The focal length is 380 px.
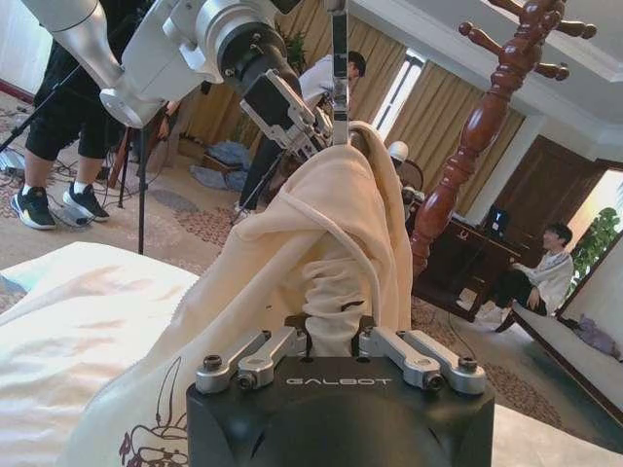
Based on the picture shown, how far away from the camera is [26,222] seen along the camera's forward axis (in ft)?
5.87

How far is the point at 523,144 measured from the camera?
14.713 ft

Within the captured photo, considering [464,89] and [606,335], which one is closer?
[606,335]

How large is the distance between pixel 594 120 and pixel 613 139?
0.30 metres

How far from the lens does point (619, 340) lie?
3411 mm

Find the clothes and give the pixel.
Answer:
(321, 243)

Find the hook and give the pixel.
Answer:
[339, 78]

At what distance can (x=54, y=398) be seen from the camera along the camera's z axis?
0.45 metres

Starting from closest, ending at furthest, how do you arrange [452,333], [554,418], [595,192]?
[554,418], [452,333], [595,192]

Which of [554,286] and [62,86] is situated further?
[554,286]

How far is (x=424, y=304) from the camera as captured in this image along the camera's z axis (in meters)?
3.43

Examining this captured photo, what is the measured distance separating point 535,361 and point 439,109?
3.08m

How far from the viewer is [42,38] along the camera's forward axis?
11.324 feet

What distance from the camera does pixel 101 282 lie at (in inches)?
26.25

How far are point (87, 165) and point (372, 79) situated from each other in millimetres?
3727

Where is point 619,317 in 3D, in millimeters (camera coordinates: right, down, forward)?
(2913, 770, 3508)

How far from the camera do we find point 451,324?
10.748 ft

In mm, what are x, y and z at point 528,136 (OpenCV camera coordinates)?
(2621, -1169, 4473)

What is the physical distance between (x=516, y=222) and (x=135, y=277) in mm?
4766
